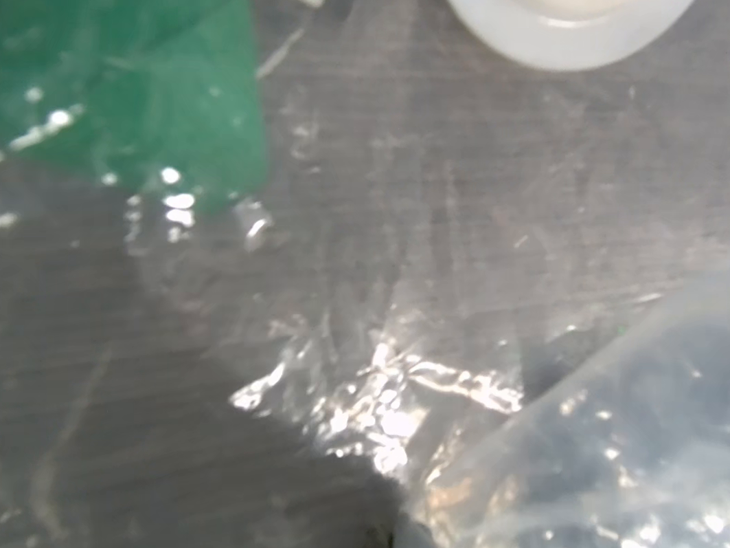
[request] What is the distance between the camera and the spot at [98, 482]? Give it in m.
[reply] 0.078 m
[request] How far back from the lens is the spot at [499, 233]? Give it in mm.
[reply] 93 mm
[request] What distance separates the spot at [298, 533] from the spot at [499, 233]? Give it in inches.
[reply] 2.7 in
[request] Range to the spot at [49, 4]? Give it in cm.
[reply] 6.5 cm
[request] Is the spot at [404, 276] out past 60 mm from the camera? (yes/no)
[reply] yes
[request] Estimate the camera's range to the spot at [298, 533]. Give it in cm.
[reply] 9.0 cm
